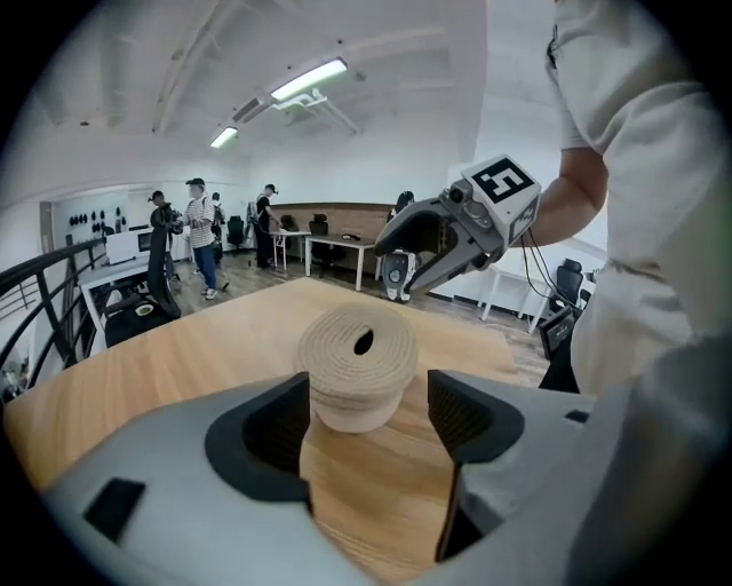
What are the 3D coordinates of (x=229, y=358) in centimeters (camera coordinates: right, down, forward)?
(-26.6, 13.3, 26.7)

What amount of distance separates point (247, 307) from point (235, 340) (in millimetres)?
164

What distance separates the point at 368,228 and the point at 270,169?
334.5 cm

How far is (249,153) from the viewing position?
146.57 inches

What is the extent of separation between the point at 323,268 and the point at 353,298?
125.25 inches

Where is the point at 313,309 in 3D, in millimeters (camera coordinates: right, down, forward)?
(-163, 60, 506)

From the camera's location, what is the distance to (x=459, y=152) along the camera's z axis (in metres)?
1.699

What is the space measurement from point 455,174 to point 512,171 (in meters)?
2.667

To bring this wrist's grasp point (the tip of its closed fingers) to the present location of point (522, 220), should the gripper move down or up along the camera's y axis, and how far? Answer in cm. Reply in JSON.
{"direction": "up", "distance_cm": 12.7}

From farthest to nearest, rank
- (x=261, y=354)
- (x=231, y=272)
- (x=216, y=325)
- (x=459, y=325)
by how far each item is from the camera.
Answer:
1. (x=231, y=272)
2. (x=459, y=325)
3. (x=216, y=325)
4. (x=261, y=354)

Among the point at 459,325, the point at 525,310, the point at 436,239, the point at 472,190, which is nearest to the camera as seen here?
the point at 472,190

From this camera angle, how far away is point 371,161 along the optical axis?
270.5 cm

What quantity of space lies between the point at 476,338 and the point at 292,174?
4713 millimetres

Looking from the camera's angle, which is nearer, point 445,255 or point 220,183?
point 445,255

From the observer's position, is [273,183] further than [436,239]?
Yes

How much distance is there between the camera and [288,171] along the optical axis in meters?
3.500

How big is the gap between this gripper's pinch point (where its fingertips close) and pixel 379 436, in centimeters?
16.0

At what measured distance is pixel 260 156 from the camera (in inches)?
145.92

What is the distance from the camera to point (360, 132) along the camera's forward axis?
2.566 meters

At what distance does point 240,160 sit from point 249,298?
5901 millimetres

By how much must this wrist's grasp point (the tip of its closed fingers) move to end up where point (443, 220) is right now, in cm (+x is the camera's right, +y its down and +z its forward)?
(8.6, -14.0, 8.8)

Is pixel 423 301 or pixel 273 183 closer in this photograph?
pixel 423 301

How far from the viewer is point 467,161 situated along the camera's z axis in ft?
6.203

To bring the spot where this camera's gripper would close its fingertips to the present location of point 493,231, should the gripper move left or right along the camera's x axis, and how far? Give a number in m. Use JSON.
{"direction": "right", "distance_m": 0.130}

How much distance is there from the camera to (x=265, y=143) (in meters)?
3.401

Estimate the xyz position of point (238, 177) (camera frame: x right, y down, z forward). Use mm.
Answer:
(-3775, -3266, 3821)

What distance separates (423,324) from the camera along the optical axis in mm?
479
